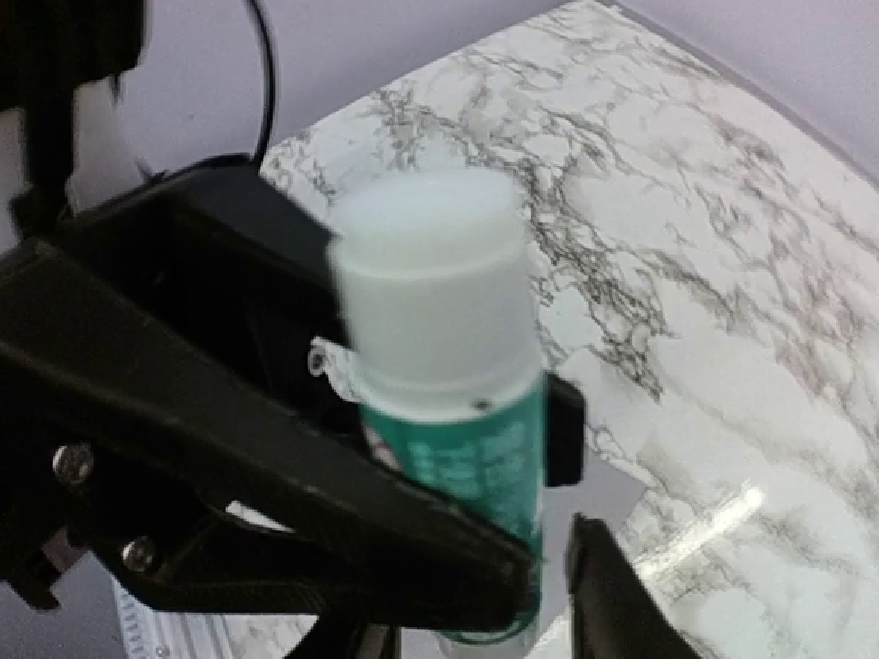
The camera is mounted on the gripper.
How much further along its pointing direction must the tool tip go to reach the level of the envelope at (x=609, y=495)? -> Approx. 175 mm.
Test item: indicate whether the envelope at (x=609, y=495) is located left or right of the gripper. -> Right.
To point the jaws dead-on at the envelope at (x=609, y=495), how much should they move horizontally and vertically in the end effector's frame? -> Right by 97 mm / down by 183 mm.
